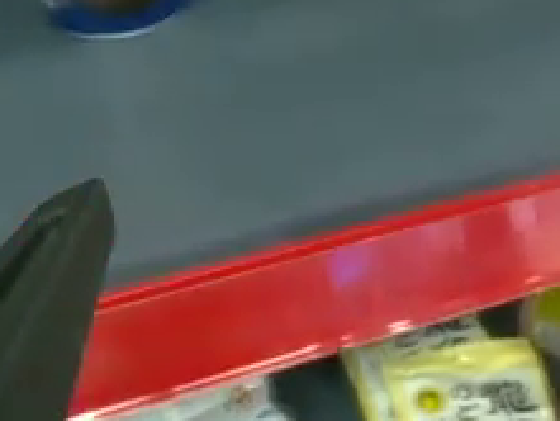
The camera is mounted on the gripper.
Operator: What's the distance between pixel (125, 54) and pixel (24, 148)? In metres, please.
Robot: 0.068 metres
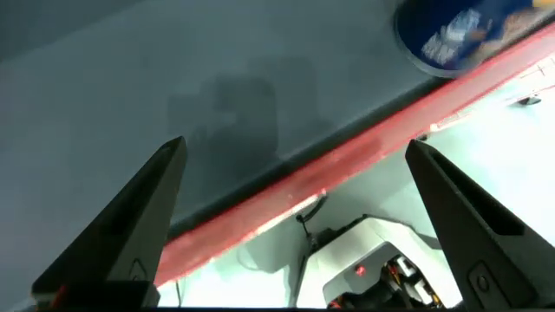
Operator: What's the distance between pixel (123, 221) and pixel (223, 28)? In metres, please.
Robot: 0.153 metres
